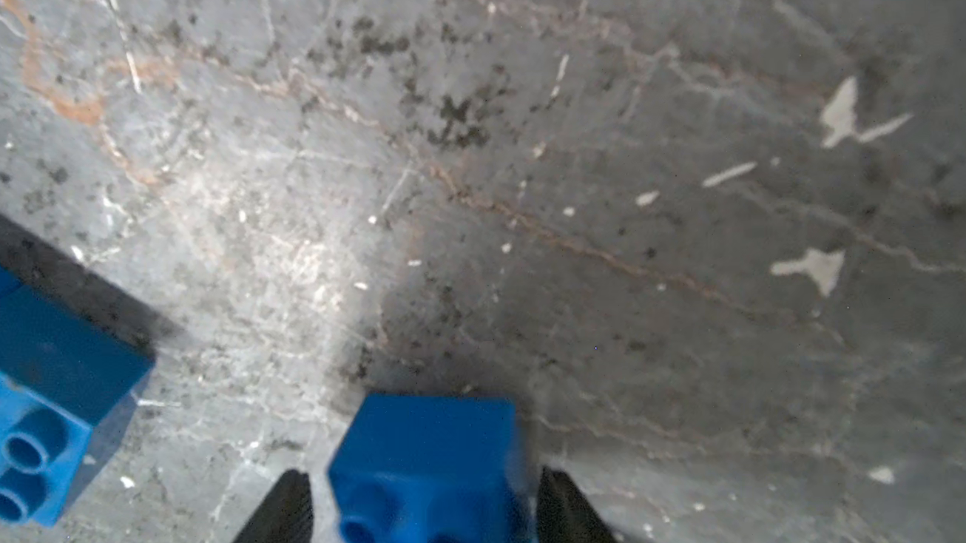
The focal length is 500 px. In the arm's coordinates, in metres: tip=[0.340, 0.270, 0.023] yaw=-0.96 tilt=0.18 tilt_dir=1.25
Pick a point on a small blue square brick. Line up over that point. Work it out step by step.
Small blue square brick: pixel (430, 456)
Going straight down, the gripper lands at: (435, 493)
Offset right in the image ≈ 0.000 m
Offset up in the image ≈ 0.012 m
Image right, in the arm's axes = (cos(yaw), sin(yaw)) = (cos(-0.96), sin(-0.96)) = (0.574, -0.819)
Image up, in the arm's axes = (-sin(yaw), cos(yaw)) = (0.819, 0.574)
Move = offset right × image right + offset up × image up = 0.000 × (0.574, -0.819) + 0.012 × (0.819, 0.574) = (0.010, 0.007) m
New position = tip + move = (0.340, 0.270) + (0.010, 0.007) = (0.350, 0.277) m
Length of the move = √(0.010² + 0.007²) = 0.012 m
Lined up already (within 0.02 m)? 0.012 < 0.02, so yes
